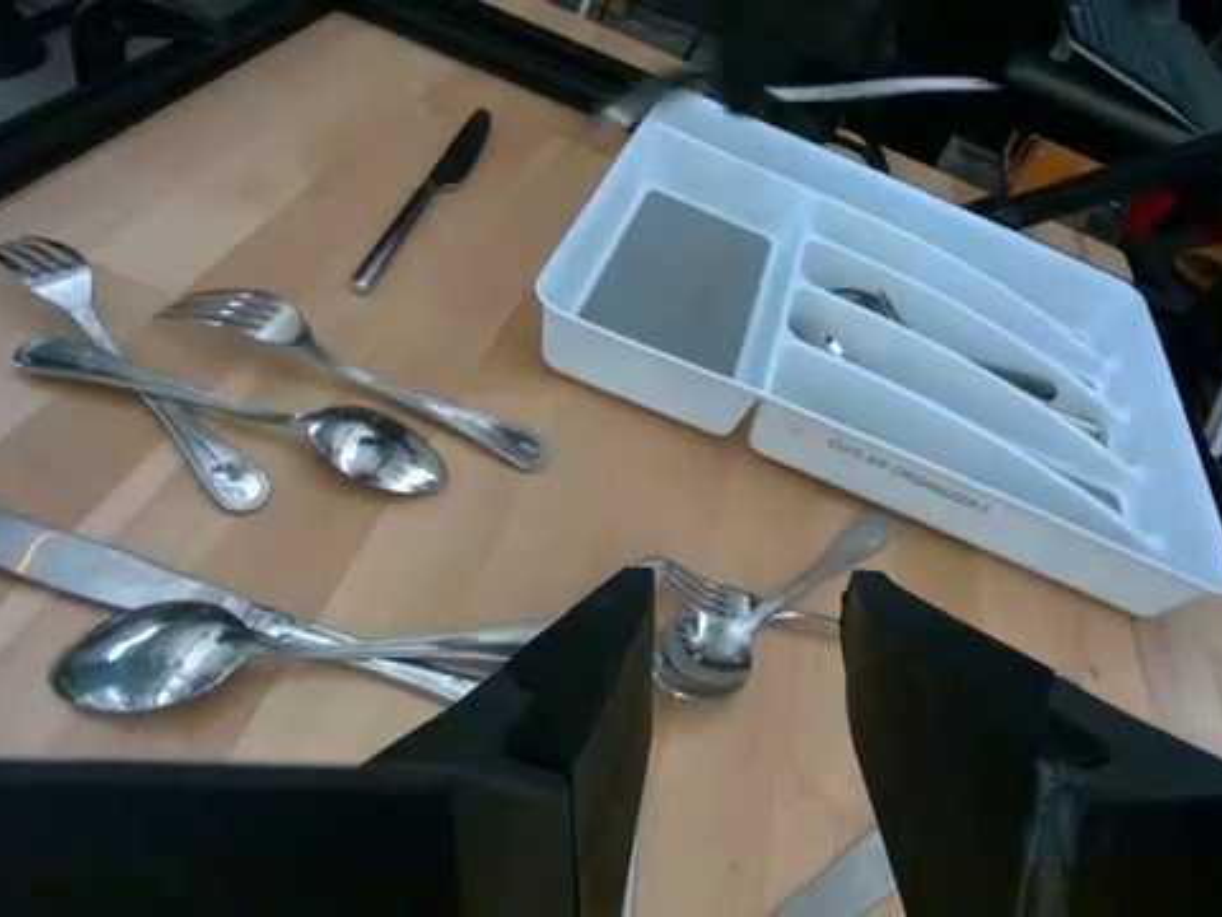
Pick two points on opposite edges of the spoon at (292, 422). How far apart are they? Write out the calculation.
Physical size ≈ 17.8 cm
Edge pixels: (44, 339), (447, 474)
Size in pixels = √((447 - 44)² + (474 - 339)²) = 425 px
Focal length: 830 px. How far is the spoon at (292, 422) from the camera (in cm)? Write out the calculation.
Depth = focal length × physical size / size in pixels = 830 × 17.8 / 425 = 34.8 cm
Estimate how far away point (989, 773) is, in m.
0.065
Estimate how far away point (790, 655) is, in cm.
36.0
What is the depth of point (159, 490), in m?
0.323
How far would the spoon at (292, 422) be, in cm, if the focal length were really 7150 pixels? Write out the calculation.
Depth = focal length × physical size / size in pixels = 7150 × 17.8 / 425 = 299.5 cm
